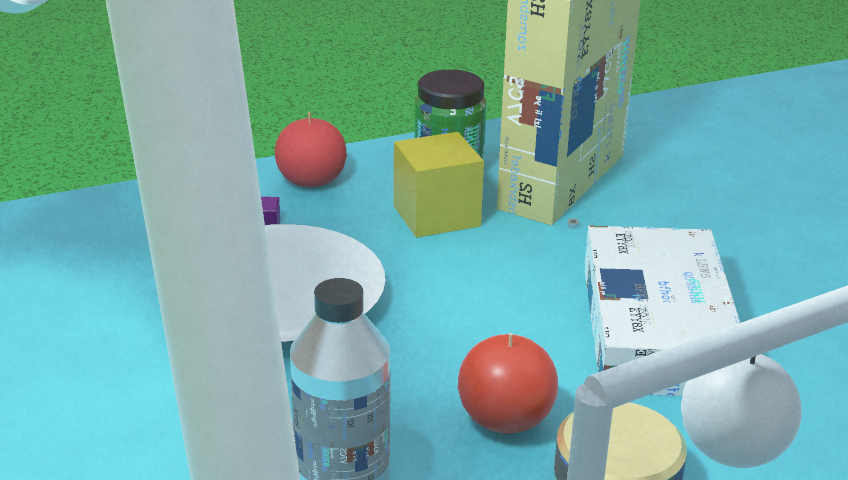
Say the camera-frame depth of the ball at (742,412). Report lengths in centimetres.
43.3
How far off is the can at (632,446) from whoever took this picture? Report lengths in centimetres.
80.7
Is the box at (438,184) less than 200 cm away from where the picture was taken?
Yes.
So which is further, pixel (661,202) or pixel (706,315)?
pixel (661,202)
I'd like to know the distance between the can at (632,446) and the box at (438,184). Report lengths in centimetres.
34.8
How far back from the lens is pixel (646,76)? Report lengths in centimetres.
334.7
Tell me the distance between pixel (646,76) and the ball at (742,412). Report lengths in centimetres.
299.7
